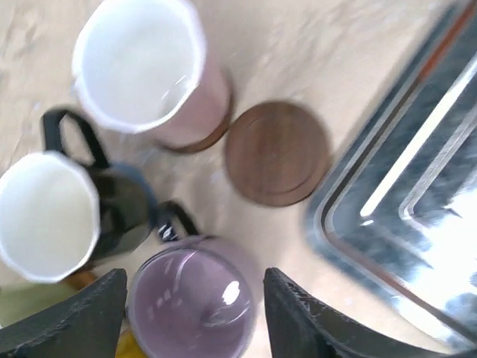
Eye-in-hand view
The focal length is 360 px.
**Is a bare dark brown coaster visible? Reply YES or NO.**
YES.

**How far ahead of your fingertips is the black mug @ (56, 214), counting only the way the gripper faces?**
Approximately 9.6 centimetres.

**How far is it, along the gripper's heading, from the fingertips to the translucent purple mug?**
Approximately 6.4 centimetres.

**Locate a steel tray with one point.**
(410, 205)

